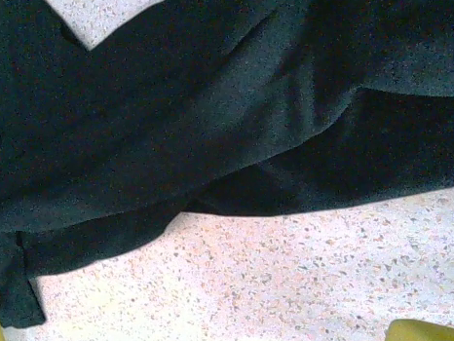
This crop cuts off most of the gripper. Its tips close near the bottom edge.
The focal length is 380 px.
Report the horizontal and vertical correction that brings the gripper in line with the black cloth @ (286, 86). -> 4.5 centimeters to the right, 4.0 centimeters up.
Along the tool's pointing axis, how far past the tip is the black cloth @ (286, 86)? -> 11.6 centimeters.
